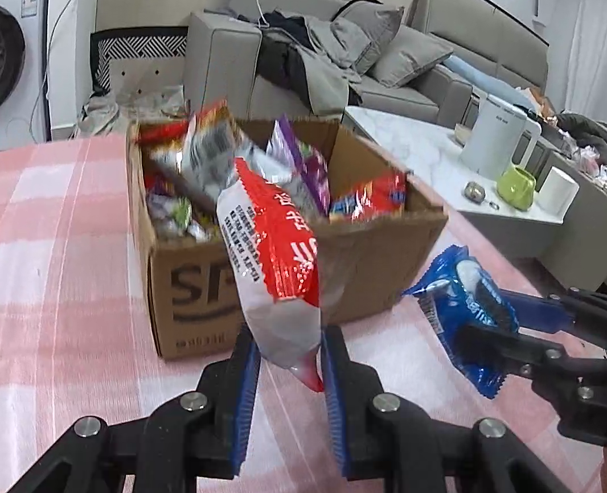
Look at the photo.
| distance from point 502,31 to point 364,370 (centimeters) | 422 |
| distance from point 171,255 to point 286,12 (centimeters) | 255 |
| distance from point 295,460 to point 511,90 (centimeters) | 351 |
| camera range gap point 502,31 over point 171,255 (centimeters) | 263 |
